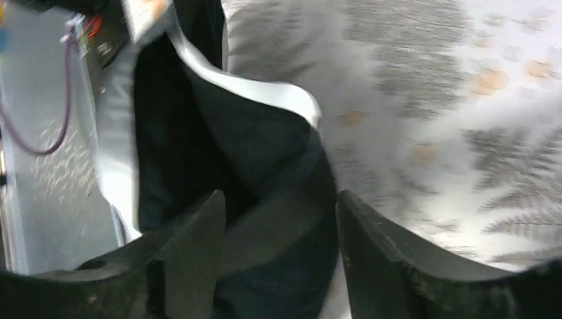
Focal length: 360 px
Operator: I want to know how far the surface at (407, 4) is from the surface at (470, 166). I need it in inches. Digits only.
Robot: 4.7
Operator: Compute the depth of the surface at (430, 128) in camera coordinates. I need it in inches. Digits only.
Robot: 9.6
Operator: Find the distance between the surface at (478, 39) and the camera. I need it in inches. Digits only.
Robot: 8.9
Operator: Estimate the true distance between the surface at (442, 240) and the surface at (430, 128). I need it in inches. Digits only.
Robot: 3.0
Operator: How far off is the surface at (497, 15) from the surface at (195, 119)? I need it in inches. Digits only.
Robot: 7.8
Operator: How far away from the viewer does the surface at (195, 119) sit? I need it in inches. Digits only.
Robot: 8.8
Operator: How far is the surface at (407, 4) from me, looking through this camera? I need it in inches. Digits only.
Robot: 9.9
